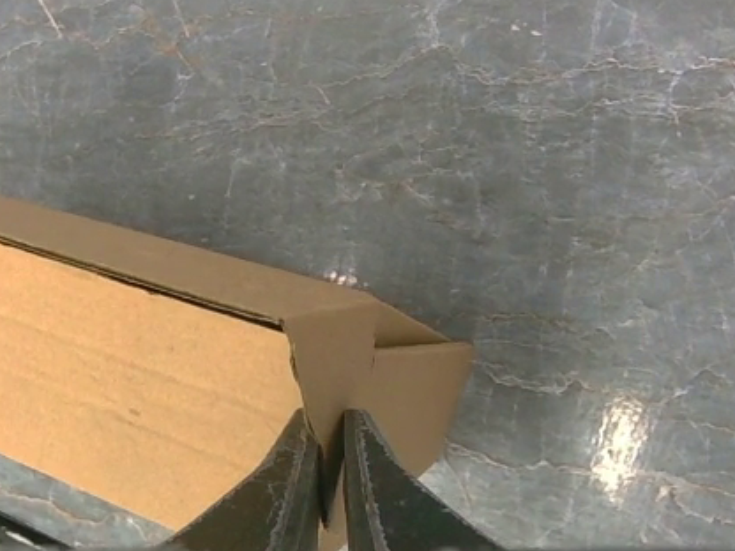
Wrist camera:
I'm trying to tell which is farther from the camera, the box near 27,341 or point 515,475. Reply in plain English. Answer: It would be point 515,475.
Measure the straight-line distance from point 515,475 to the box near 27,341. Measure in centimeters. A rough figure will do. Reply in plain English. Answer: Approximately 23 cm.
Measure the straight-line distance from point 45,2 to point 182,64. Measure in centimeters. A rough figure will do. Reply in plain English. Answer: About 11 cm.
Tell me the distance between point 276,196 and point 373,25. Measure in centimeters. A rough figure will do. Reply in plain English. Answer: Looks like 10 cm.
